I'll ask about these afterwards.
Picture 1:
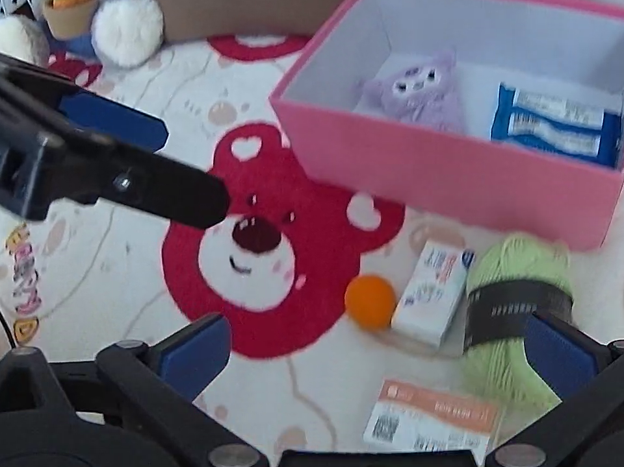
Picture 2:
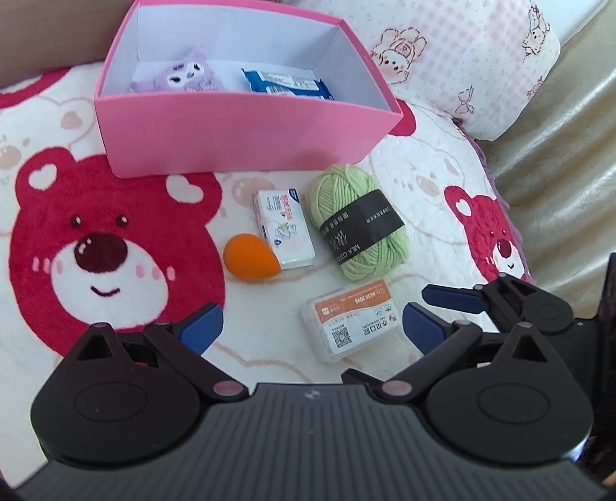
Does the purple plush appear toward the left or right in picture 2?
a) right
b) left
b) left
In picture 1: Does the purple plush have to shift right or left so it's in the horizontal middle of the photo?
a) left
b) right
a) left
